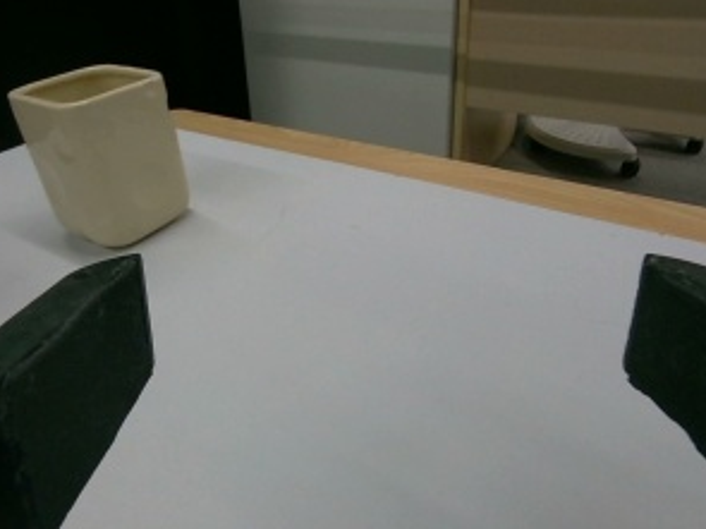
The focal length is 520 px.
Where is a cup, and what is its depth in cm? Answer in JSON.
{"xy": [94, 118], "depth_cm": 31.5}
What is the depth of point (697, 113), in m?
1.197
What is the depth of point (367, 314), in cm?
29.5
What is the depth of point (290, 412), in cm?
23.9
